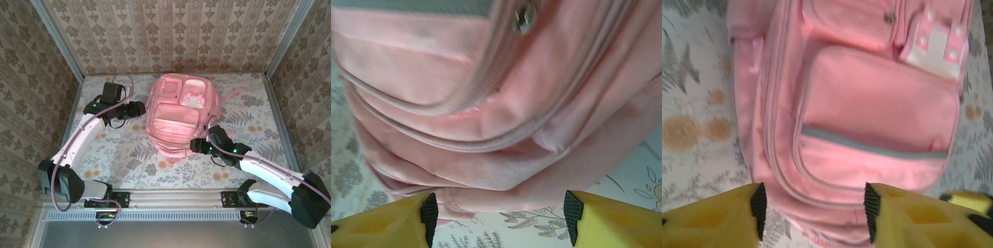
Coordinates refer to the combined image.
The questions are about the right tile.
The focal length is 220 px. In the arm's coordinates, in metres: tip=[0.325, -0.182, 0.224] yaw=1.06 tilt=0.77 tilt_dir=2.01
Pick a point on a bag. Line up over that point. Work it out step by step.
Bag: at (879, 101)
Spot straight below the gripper: (732, 163)
Offset right in the picture ≈ 0.129 m
Offset up in the picture ≈ 0.067 m
Picture right, in the arm's axes = (cos(yaw), sin(yaw)) = (cos(1.06), sin(1.06)) = (0.489, 0.872)
Picture up, in the arm's axes = (-sin(yaw), cos(yaw)) = (-0.872, 0.489)
Move = offset right × picture right + offset up × picture up = 0.129 × (0.489, 0.872) + 0.067 × (-0.872, 0.489) = (0.005, 0.145) m
Target = tip + move = (0.325, -0.182) + (0.005, 0.145) = (0.330, -0.037) m
Distance to move = √(0.005² + 0.145²) = 0.145 m
Lined up already (within 0.02 m)? 0.145 ≥ 0.02, so no
